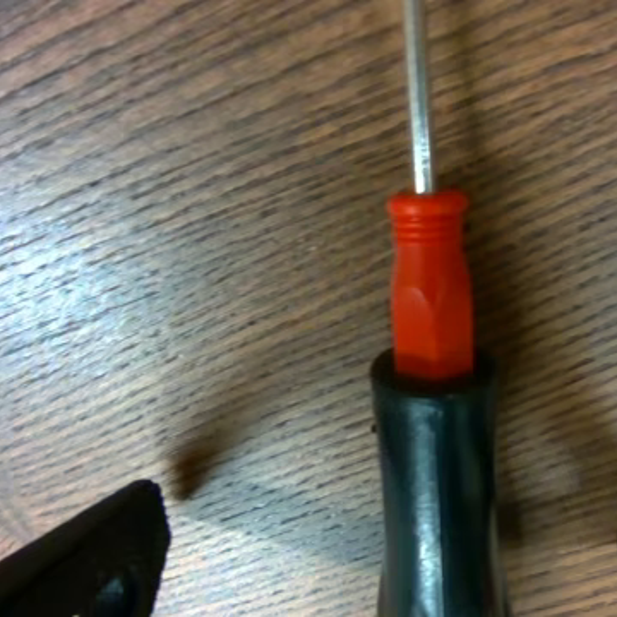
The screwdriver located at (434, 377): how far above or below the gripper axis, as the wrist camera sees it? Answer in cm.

Up by 3.1 cm

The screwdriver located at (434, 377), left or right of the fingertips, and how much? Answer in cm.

Right by 0.6 cm

